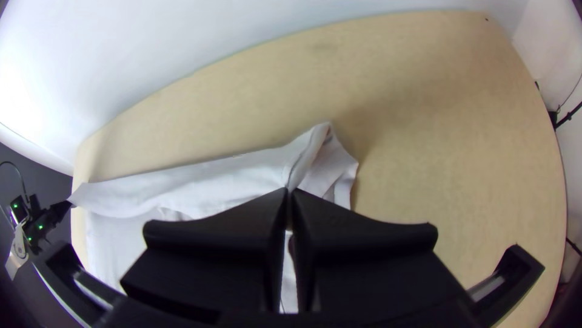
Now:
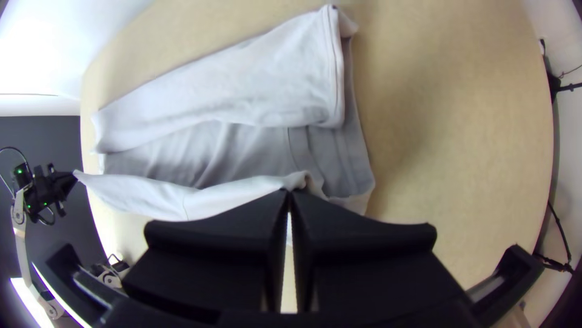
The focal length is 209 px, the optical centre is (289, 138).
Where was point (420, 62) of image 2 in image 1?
[428, 208]
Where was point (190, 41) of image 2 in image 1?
[172, 165]
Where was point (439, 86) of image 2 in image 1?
[447, 230]
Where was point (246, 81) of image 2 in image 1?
hidden
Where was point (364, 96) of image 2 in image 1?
hidden
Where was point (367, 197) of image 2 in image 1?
out of view
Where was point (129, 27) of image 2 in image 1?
[119, 121]
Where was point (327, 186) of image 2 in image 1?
out of view
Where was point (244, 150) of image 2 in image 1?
hidden
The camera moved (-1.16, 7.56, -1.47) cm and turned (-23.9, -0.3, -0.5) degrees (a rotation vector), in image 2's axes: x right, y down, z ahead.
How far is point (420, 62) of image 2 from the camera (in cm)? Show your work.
Match in image 1: (428, 208)
Lens distortion: too large to triangulate
Estimated depth ≈ 17.3 cm
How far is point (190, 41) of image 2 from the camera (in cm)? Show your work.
Match in image 1: (172, 165)
Lens distortion: too large to triangulate
Estimated depth ≈ 26.0 cm
